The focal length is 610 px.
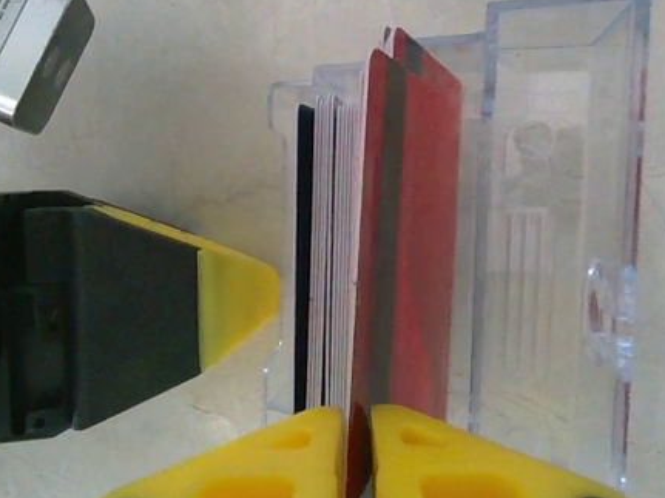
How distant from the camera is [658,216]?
170 millimetres

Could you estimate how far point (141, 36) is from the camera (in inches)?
9.07

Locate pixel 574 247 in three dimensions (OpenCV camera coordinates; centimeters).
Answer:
(7.2, -0.1, 18.0)

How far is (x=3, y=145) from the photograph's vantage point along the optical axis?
0.264 m

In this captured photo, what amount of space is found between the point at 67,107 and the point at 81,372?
13.1 centimetres

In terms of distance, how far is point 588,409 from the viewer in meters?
0.183

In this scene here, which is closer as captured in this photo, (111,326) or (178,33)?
(111,326)

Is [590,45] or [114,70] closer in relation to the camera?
[590,45]

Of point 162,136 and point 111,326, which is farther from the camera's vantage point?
point 162,136

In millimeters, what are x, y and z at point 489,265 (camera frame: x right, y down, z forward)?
(49, 5, 189)

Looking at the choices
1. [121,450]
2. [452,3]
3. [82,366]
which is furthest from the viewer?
[121,450]

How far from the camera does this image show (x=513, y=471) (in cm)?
7.0

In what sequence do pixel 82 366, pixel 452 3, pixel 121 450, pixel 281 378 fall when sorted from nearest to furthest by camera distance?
pixel 82 366 < pixel 452 3 < pixel 281 378 < pixel 121 450

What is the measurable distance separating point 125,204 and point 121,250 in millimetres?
83

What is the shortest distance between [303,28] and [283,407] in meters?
0.135

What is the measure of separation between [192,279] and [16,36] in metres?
0.081

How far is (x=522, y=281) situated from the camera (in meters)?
0.186

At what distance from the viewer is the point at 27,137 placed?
25.8 centimetres

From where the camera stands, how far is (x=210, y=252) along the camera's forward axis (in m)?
0.172

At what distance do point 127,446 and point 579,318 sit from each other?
0.602ft

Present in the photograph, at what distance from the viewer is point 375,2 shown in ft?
0.638

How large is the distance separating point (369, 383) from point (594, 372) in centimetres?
11.3

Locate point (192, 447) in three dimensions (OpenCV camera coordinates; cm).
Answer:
(-5.4, 7.7, 24.2)
